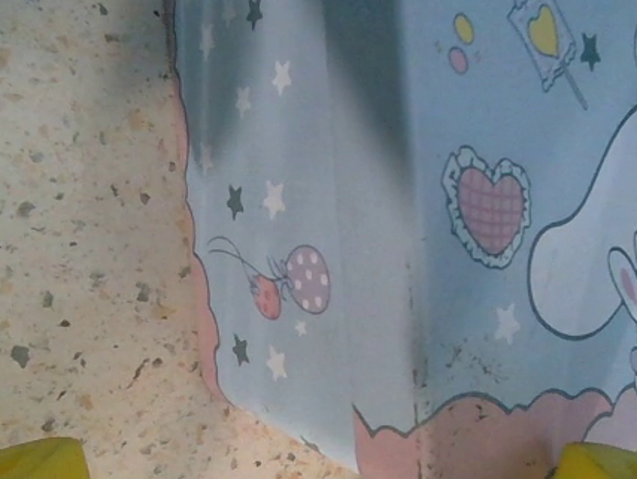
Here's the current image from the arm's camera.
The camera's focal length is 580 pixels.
dist pixel (x=595, y=3) to the tin at pixel (x=431, y=199)?
Answer: They're about 4.8 centimetres apart.
Distance from camera: which is greater, the tin at pixel (x=431, y=199) or pixel (x=197, y=276)?
Answer: Pixel (x=197, y=276) sits farther back.
Which object has the greater depth, pixel (x=595, y=3) or pixel (x=91, y=397)?
Answer: Pixel (x=91, y=397), by depth.
please estimate depth for pixel (x=334, y=352)
Answer: About 8.7 centimetres from the camera.
What's the depth to pixel (x=220, y=239)?
Answer: About 11.7 centimetres.
What's the distance from my viewpoint to pixel (x=90, y=109)?
Answer: Somewhere near 12.0 centimetres.
i need the depth for pixel (x=117, y=248)
Answer: 12.4 centimetres or so.
